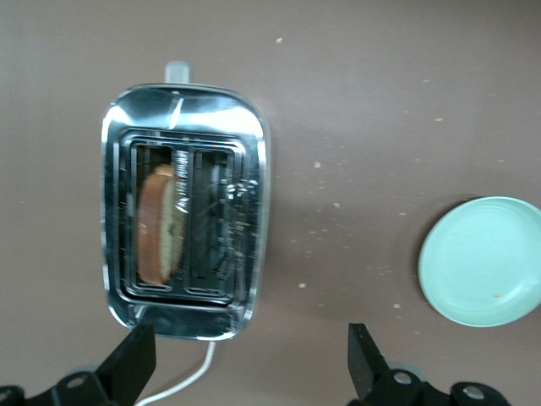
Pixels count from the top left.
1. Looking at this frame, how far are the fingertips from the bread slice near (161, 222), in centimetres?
14.3 cm away.
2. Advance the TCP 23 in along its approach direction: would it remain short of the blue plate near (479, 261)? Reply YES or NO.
NO
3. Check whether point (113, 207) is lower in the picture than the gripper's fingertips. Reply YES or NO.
NO.
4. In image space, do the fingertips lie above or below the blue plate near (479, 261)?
In the shot, the fingertips are below the blue plate near (479, 261).
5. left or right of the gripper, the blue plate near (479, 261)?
That's right.
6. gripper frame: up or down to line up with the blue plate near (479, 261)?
To aim directly at the blue plate near (479, 261), the end effector must shift, in its own frame, down.
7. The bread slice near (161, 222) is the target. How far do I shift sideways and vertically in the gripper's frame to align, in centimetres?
The gripper should go 8.3 cm to the left and 4.0 cm up.
